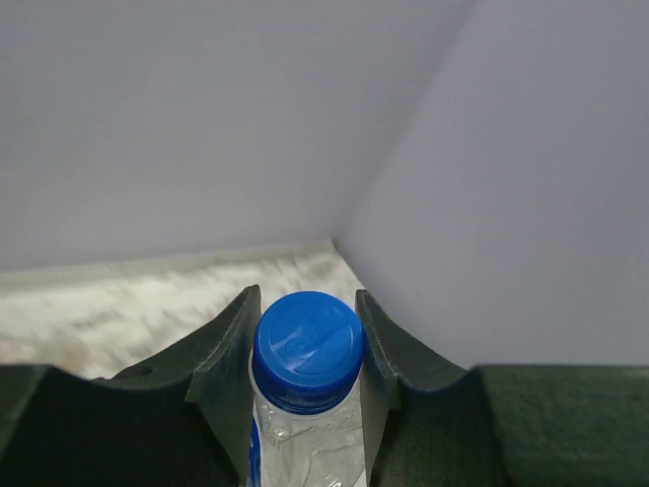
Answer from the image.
Q1. How much farther away does the spot at (283, 250) sit than the spot at (616, 74)?
A1. It's 13.6 inches farther away.

Q2. How much farther away does the spot at (107, 181) sit than the spot at (327, 387)?
A2. It's 18.9 inches farther away.

Q3. Please compare the spot at (458, 206) and the spot at (515, 67) and say which is nearer to the camera.
A3. The spot at (515, 67), by the look of it.

Q4. the depth at the spot at (305, 172)?
A4. 31.4 inches, roughly.

Q5. Tell me the distance between the spot at (458, 206) and the spot at (305, 172).
A5. It's about 12.4 inches.

Q6. Can you measure the spot at (327, 387) to the spot at (515, 67)?
A6. Close to 29.8 inches.

